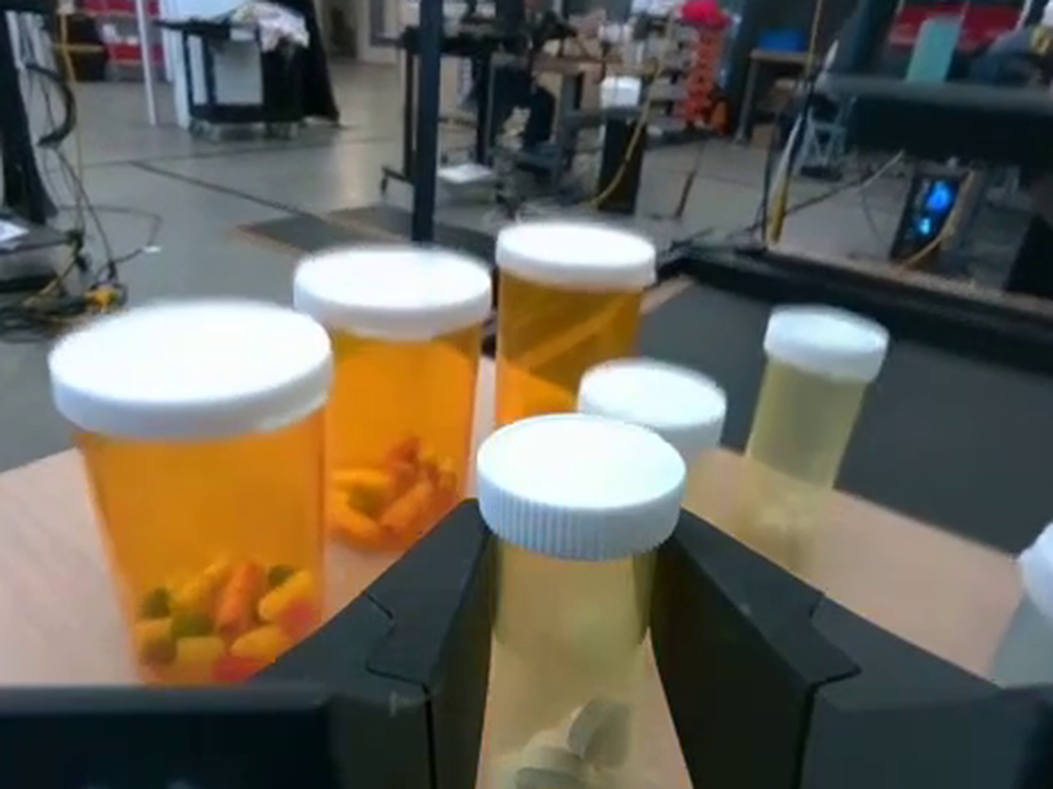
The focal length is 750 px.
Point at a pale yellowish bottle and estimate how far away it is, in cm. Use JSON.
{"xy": [581, 567], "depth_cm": 8.8}
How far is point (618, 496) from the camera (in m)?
0.09
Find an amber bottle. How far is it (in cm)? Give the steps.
Pixel: (209, 524)
Opposite edges: (98, 504), (321, 476)
Size in pixels = √((321 - 98)² + (504 - 476)²) = 225 px
Actual size ≈ 3.7 cm
Depth = focal length × actual size / size in pixels = 750 × 3.7 / 225 = 12.3 cm
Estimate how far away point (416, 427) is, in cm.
17.5
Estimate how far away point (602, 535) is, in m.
0.09
